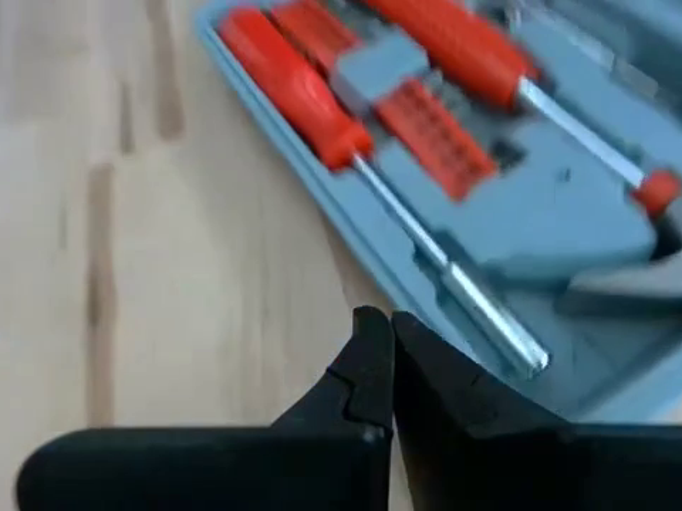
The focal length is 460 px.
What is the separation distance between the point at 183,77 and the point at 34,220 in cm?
8.9

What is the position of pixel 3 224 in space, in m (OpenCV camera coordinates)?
(-0.141, -0.013, 0.194)

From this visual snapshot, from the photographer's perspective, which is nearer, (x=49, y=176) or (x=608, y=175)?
(x=608, y=175)

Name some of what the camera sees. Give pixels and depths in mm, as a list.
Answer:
- screwdrivers (323,100): 166 mm

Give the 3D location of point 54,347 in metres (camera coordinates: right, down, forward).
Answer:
(-0.102, 0.033, 0.165)

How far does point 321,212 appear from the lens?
16.5cm

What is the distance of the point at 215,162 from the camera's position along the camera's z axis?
0.185m

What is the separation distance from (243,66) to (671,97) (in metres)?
0.157

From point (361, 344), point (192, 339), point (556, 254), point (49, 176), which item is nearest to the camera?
point (361, 344)

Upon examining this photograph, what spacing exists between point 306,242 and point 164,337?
58 millimetres

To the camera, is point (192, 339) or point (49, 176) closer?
point (192, 339)

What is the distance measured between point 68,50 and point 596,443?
28.5cm

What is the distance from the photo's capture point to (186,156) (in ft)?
0.623

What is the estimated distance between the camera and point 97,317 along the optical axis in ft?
0.548

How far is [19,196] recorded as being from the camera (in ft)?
0.654

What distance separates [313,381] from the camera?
141mm

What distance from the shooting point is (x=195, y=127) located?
19.6 cm

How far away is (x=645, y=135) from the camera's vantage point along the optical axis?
13.8cm
